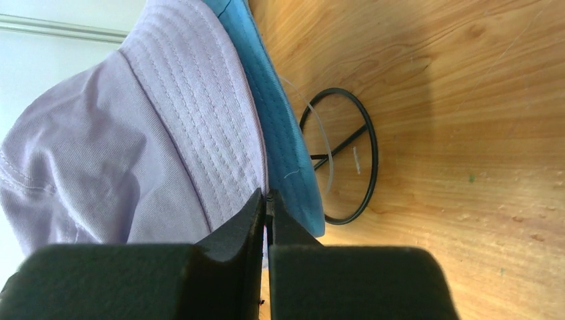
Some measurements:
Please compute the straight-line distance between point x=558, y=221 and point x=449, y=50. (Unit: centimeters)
They're about 11.4 centimeters apart.
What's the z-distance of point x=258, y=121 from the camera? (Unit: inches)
Close to 5.8 inches.
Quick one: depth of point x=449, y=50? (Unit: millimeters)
The camera is 185 millimeters from point x=449, y=50.
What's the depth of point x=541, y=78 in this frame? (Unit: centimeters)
Point x=541, y=78 sits about 14.3 centimeters away.
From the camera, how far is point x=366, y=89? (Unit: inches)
Somewhere near 10.1 inches.
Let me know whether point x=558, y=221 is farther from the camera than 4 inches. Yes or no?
yes
